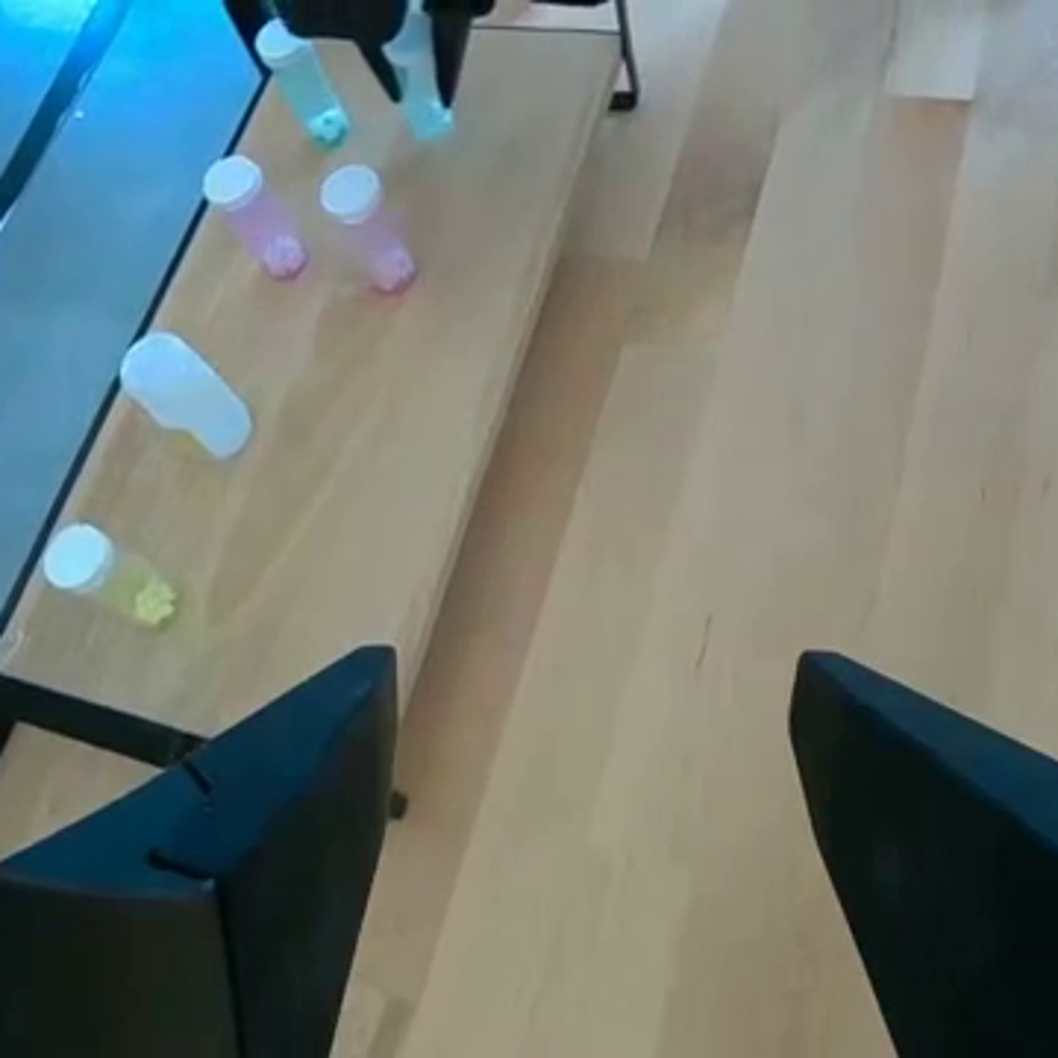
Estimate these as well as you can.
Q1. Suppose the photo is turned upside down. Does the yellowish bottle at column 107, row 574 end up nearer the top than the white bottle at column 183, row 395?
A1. yes

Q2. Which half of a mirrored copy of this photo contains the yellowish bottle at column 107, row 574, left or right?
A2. right

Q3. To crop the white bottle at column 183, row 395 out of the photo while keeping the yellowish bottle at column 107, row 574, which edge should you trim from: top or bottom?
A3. top

